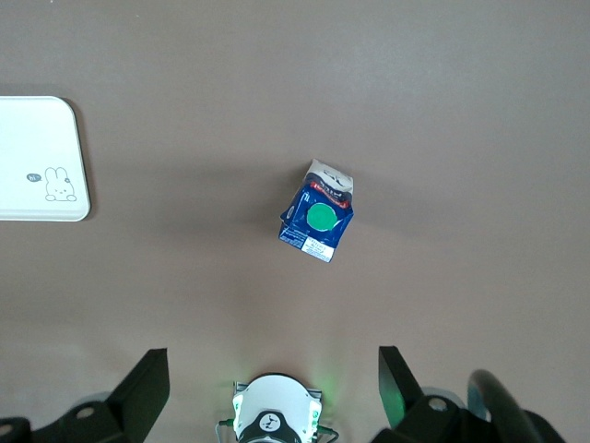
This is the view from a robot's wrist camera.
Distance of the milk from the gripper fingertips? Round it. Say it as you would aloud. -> Twenty-seven centimetres.
